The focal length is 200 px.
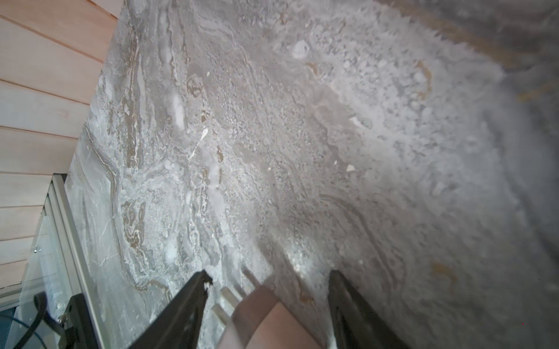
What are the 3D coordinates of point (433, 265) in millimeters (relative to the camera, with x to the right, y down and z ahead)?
(64, 34, 77)

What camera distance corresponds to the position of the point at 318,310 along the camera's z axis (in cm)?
9.9

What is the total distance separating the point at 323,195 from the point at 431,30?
80mm

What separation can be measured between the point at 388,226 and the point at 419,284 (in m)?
0.023

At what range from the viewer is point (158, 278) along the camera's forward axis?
0.173 m

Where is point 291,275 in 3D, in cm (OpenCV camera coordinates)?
(1.1, 5.3, 10.8)

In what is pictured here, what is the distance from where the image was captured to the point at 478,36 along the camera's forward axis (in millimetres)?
73

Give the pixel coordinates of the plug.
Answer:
[265,317]

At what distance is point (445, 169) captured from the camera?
0.252 feet

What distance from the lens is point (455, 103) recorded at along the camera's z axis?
0.076 m

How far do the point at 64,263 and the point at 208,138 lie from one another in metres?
0.326

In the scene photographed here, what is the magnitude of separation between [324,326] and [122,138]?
255mm

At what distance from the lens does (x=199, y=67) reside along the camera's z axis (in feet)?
0.515

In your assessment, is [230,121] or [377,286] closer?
[377,286]

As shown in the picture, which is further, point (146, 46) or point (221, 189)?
point (146, 46)

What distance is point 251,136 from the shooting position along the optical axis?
0.127 m

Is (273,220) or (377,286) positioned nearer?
(377,286)

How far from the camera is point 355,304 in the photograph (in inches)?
2.81
